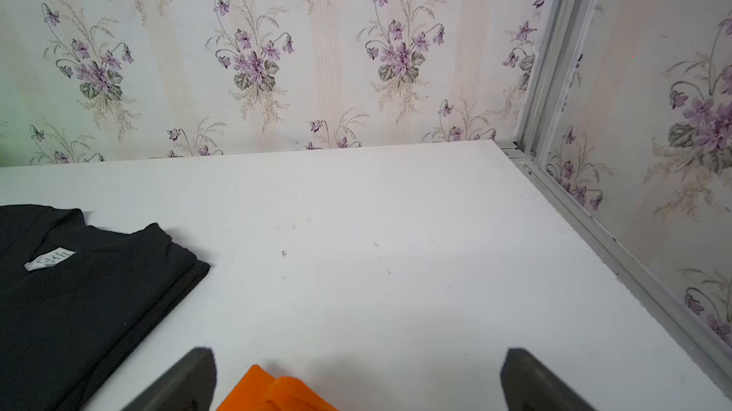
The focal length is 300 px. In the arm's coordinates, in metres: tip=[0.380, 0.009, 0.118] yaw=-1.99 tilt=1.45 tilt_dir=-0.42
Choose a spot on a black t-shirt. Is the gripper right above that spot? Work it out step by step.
Black t-shirt: at (24, 336)
Spot straight below the gripper: below the picture
Error right in the picture: about -0.246 m
Error up in the picture: about 0.078 m
Picture right, in the arm's axes = (cos(yaw), sin(yaw)) = (cos(-1.99), sin(-1.99)) = (-0.407, -0.913)
Picture up, in the arm's axes = (-sin(yaw), cos(yaw)) = (0.913, -0.407)
Move = error right * picture right + error up * picture up = -0.246 * (-0.407, -0.913) + 0.078 * (0.913, -0.407) = (0.171, 0.193) m
Goal = tip + move = (0.380, 0.009) + (0.171, 0.193) = (0.551, 0.202) m
Distance to move = sqrt(0.171^2 + 0.193^2) = 0.258 m
Lined up (within 0.02 m)? 0.258 >= 0.02, so no
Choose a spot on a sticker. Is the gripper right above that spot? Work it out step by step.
Sticker: at (60, 254)
Spot straight below the gripper: below the picture
Error right in the picture: about -0.291 m
Error up in the picture: about 0.161 m
Picture right, in the arm's axes = (cos(yaw), sin(yaw)) = (cos(-1.99), sin(-1.99)) = (-0.407, -0.913)
Picture up, in the arm's axes = (-sin(yaw), cos(yaw)) = (0.913, -0.407)
Move = error right * picture right + error up * picture up = -0.291 * (-0.407, -0.913) + 0.161 * (0.913, -0.407) = (0.265, 0.200) m
Goal = tip + move = (0.380, 0.009) + (0.265, 0.200) = (0.645, 0.209) m
Distance to move = sqrt(0.265^2 + 0.200^2) = 0.332 m
Lined up (within 0.02 m)? 0.332 >= 0.02, so no
